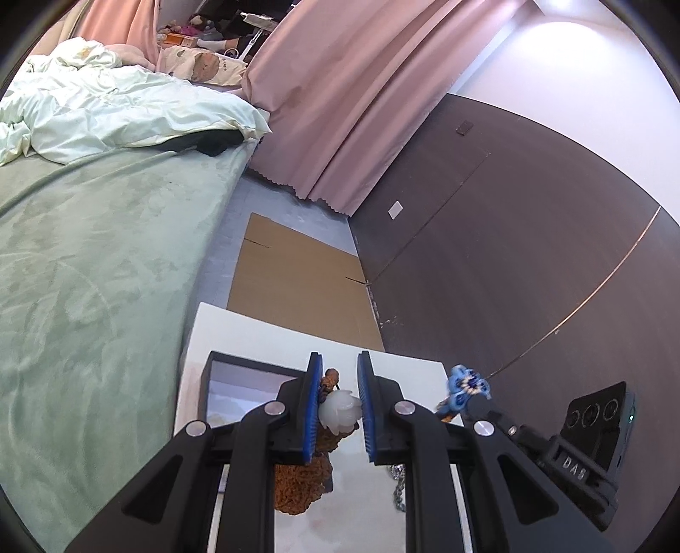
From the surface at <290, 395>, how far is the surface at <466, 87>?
About 192.6 cm

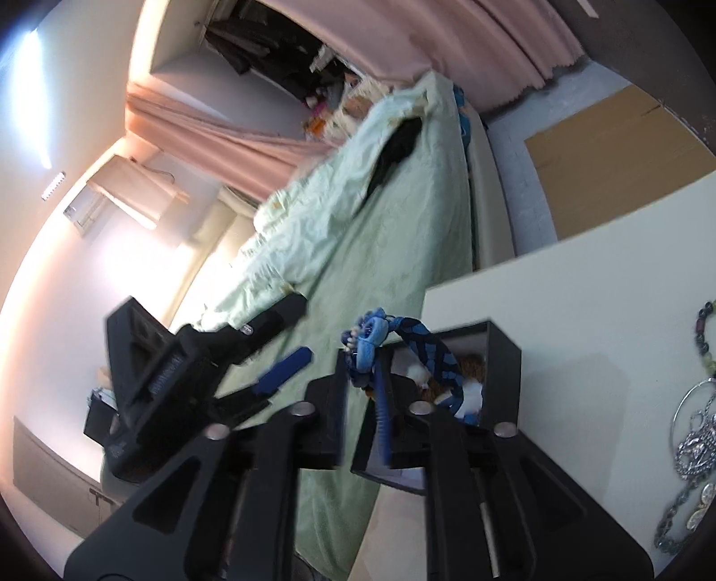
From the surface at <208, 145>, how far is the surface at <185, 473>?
About 244.5 cm

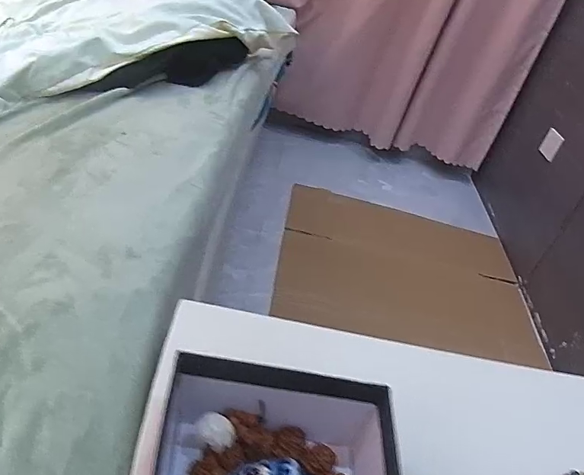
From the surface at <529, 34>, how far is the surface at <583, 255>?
About 88.6 cm

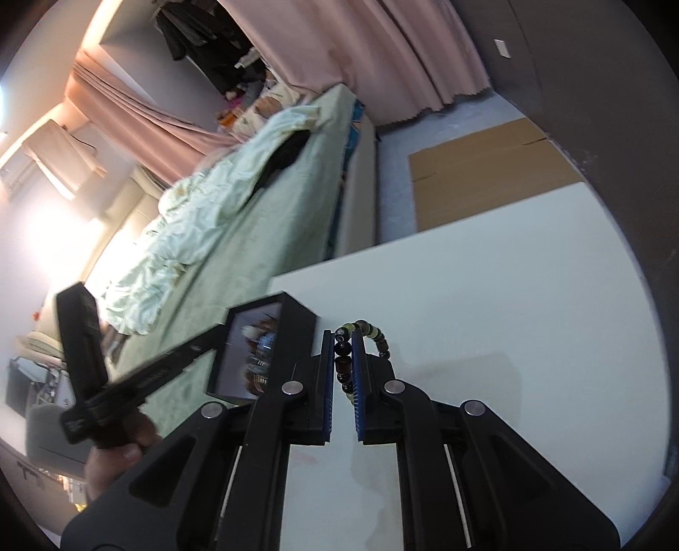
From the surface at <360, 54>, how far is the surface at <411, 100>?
About 41.8 cm

